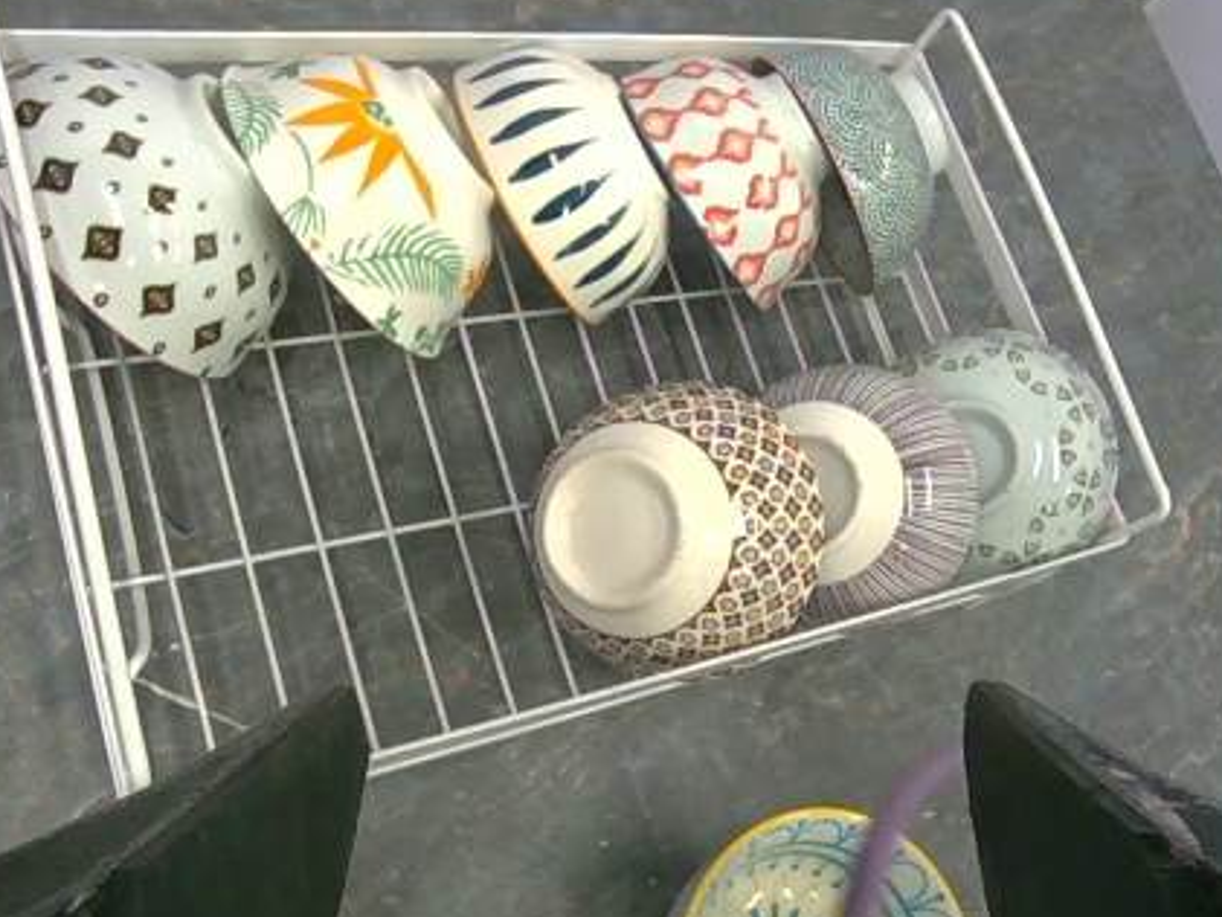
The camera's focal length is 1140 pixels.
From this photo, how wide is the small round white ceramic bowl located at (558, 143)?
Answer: 58 mm.
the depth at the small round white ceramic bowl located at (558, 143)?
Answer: 408 mm.
